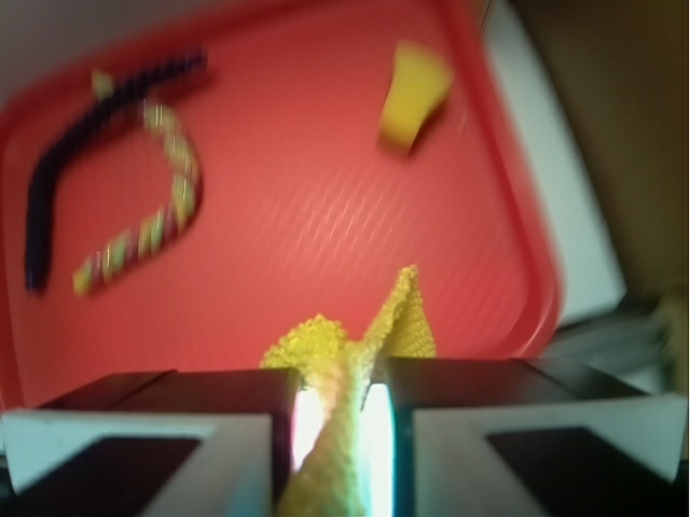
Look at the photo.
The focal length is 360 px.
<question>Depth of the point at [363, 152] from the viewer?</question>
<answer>The distance between the lens and the point at [363, 152] is 26.9 centimetres.</answer>
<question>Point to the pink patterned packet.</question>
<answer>I don't see a pink patterned packet.</answer>
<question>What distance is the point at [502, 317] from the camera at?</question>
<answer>Along the camera's viewing axis, the point at [502, 317] is 24.8 centimetres out.</answer>
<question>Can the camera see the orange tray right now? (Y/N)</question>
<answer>Y.</answer>
